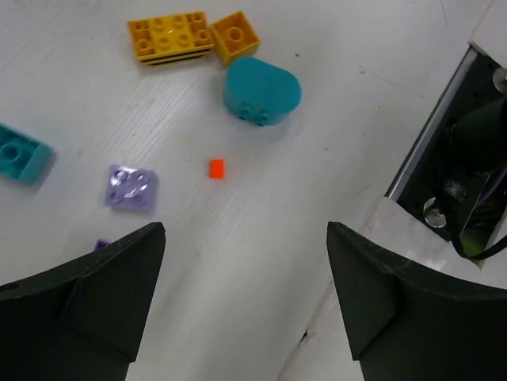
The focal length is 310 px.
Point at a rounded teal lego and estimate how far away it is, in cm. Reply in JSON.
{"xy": [261, 91], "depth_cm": 24.5}
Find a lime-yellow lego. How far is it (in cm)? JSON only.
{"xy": [173, 39], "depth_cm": 24.6}
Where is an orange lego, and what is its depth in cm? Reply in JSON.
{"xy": [217, 166], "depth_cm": 25.7}
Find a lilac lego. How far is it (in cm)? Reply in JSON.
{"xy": [131, 186], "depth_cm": 22.9}
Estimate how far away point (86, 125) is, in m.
0.244
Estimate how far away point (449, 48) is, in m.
0.327
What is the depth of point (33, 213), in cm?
23.1
